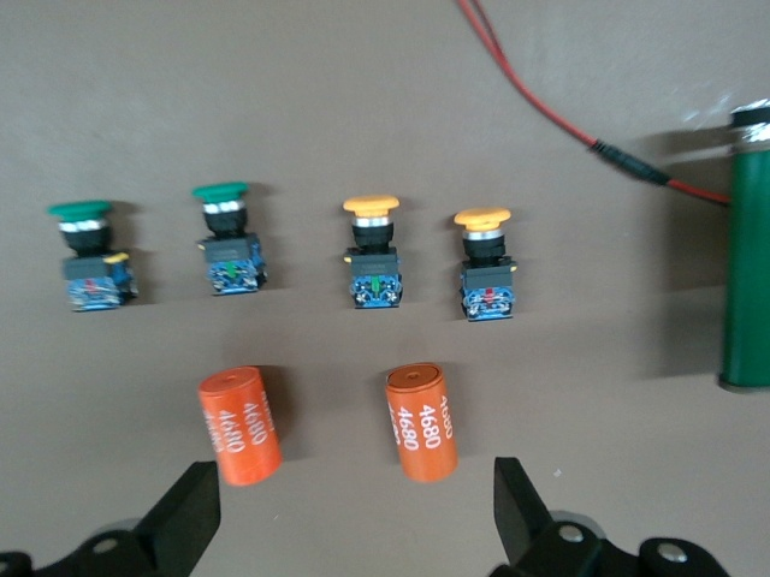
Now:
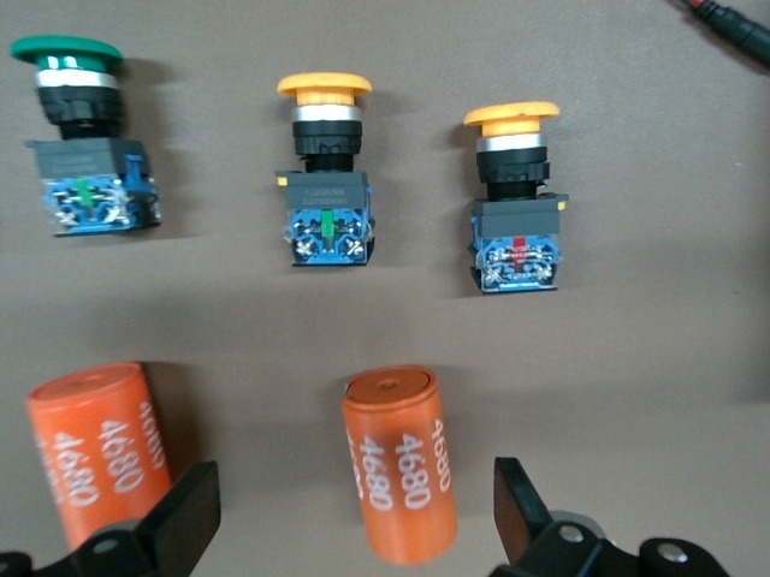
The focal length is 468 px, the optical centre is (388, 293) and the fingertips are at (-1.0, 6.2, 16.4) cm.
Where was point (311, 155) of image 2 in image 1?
[364, 246]
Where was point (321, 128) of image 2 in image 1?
[370, 231]
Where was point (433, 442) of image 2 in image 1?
[441, 409]
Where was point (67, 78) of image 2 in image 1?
[222, 208]
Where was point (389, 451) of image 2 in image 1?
[415, 415]
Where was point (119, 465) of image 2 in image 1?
[254, 429]
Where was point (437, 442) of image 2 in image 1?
[443, 409]
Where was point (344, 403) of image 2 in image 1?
[387, 387]
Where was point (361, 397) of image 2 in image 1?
[397, 384]
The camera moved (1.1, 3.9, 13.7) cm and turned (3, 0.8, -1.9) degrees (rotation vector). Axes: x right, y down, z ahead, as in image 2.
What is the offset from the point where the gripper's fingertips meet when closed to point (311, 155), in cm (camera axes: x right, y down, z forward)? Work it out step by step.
Match in image 1: (364, 246)
Lens distortion: small
Without the rotation = (364, 246) rotated by (-3, -0.8, 1.9) degrees = (359, 270)
Disparity in y = 270 − 155 = 115 px
Pixels from centre = 270 − 293 = -23 px
Depth = (focal length × move down − pixels from centre × move ahead) / disparity = (468 × 3.9 − (-23) × 13.7) / 115 = (1825.2 − (-315.1)) / 115 = 2140.3 / 115 = 18.6 cm
Right of the camera = (x − centre x) × depth / focal length = (311 − 388) × 18.6 / 468 = -3.1 cm
Down from the camera = (y − centre y) × depth / focal length = (155 − 293) × 18.6 / 468 = -5.5 cm
From the fingertips = (right, down, depth) − fingertips = (-3.1, -5.5, 18.6) − (-1.0, 6.2, 16.4) = (-2.1, -11.7, 2.2) cm
Between the fingers? no
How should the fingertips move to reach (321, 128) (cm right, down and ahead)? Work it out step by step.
Match in image 1: (370, 231)
Lens distortion: small
Without the rotation = (370, 231) rotated by (-3, -0.8, 1.9) degrees = (365, 255)
Disparity in y = 255 − 128 = 127 px
Pixels from centre = 255 − 293 = -38 px
Depth = (focal length × move down − pixels from centre × move ahead) / disparity = (468 × 3.9 − (-38) × 13.7) / 127 = (1825.2 − (-520.6)) / 127 = 2345.8 / 127 = 18.5 cm
Right of the camera = (x − centre x) × depth / focal length = (321 − 388) × 18.5 / 468 = -2.6 cm
Down from the camera = (y − centre y) × depth / focal length = (128 − 293) × 18.5 / 468 = -6.5 cm
From the fingertips = (right, down, depth) − fingertips = (-2.6, -6.5, 18.5) − (-1.0, 6.2, 16.4) = (-1.6, -12.7, 2.1) cm
Between the fingers? no
